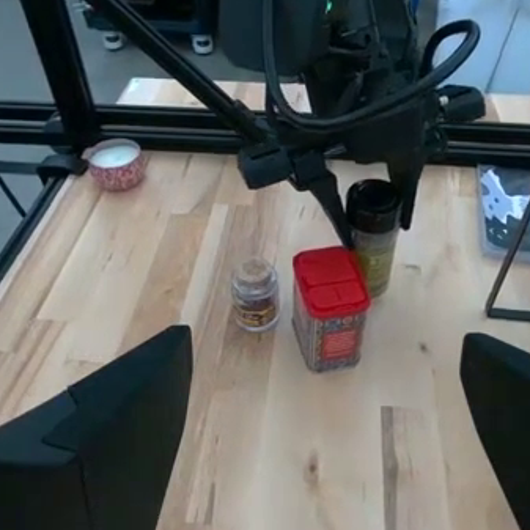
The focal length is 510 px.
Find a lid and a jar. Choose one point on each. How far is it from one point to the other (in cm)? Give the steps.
Lid: pixel (327, 271), depth ≈ 38.9 cm
Jar: pixel (253, 277), depth ≈ 41.6 cm
Offset across the image ≈ 5.8 cm
Depth offset = 41.6 - 38.9 = 2.7 cm
Straight-line distance = √(offset across the image² + depth offset²) = √(5.8² + 2.7²) = 6.4 cm
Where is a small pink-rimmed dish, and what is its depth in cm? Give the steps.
Pixel: (117, 159)
Edge pixels: (93, 176), (142, 151)
Apparent size = √((142 - 93)² + (176 - 151)²) = 55 px
True size ≈ 6.2 cm
Distance = focal length · true size / apparent size = 510 · 6.2 / 55 = 57.5 cm
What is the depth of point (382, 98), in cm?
30.9
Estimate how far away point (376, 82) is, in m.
0.325
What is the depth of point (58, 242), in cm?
53.3
